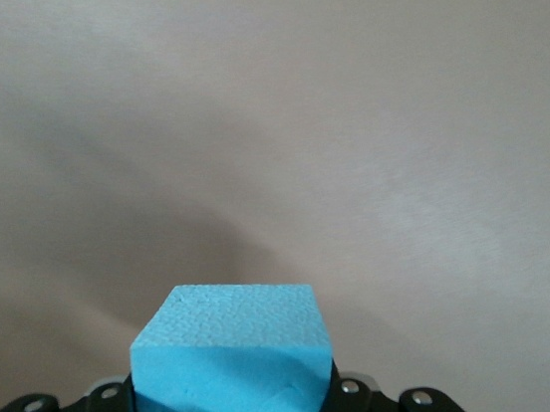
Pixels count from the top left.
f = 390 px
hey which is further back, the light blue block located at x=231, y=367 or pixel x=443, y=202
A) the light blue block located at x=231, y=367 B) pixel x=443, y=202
B)
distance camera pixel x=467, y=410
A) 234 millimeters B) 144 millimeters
A)
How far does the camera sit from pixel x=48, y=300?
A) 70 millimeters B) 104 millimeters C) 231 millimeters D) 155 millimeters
C)
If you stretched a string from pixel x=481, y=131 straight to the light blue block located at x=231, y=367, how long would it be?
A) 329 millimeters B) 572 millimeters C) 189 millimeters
C)
